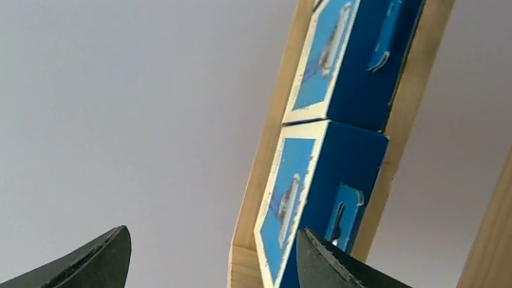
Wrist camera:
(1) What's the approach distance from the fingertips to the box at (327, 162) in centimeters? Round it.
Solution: Approx. 5 cm
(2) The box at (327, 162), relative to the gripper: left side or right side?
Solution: Right
